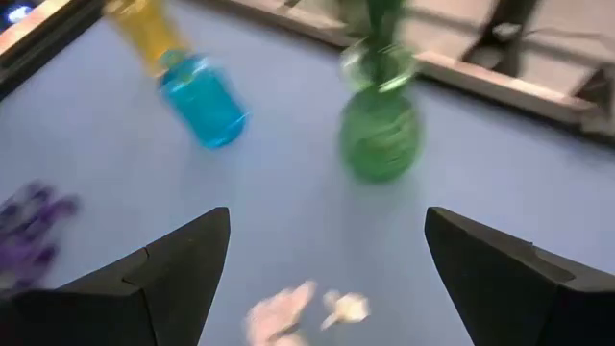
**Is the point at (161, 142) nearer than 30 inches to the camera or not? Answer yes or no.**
yes

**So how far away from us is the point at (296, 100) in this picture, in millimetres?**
Around 381 millimetres.

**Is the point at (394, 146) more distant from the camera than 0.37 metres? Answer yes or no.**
no

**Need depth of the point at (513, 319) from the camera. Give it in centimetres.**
7.0 centimetres.

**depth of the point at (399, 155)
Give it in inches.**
It's about 10.0 inches away.

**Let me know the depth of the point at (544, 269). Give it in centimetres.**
6.5 centimetres from the camera.

